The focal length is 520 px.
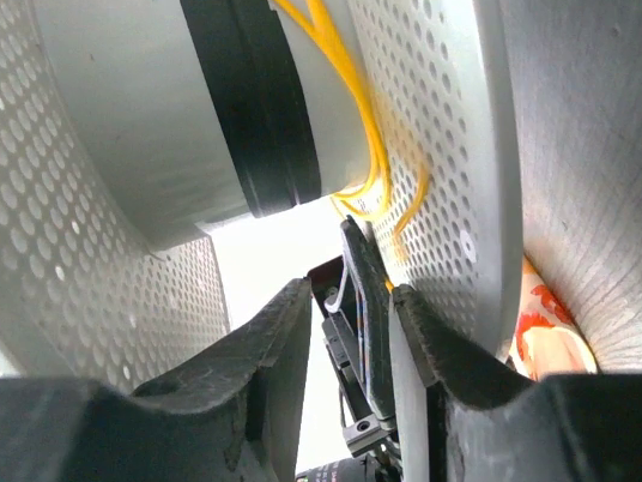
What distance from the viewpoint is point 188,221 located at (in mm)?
146

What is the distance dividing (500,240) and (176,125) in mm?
81

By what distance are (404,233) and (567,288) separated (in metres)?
0.124

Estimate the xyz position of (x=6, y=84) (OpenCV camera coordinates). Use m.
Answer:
(-0.065, -0.032, 0.111)

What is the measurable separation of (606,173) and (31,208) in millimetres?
124

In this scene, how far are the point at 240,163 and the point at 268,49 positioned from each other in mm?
29

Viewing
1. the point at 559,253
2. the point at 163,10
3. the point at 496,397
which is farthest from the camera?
the point at 559,253

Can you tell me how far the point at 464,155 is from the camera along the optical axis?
0.299 feet

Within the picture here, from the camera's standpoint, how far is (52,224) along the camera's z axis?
0.379 ft

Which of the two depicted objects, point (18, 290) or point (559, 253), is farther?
point (559, 253)

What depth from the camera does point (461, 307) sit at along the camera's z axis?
11.5 centimetres

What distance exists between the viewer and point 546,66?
117mm

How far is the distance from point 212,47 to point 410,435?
9.4cm

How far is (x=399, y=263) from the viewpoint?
0.533 feet

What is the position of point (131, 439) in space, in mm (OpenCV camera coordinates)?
(-15, 16, 42)

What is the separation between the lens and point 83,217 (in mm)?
126

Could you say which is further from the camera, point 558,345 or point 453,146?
point 558,345

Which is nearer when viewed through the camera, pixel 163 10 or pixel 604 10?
pixel 604 10

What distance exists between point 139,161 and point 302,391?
2.75 inches

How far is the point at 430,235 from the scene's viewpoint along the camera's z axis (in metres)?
0.124

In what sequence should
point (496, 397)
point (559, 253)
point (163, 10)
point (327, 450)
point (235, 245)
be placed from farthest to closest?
1. point (235, 245)
2. point (327, 450)
3. point (559, 253)
4. point (163, 10)
5. point (496, 397)

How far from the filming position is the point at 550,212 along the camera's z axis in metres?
0.189

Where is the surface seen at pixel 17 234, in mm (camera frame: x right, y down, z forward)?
(-59, -1, 105)
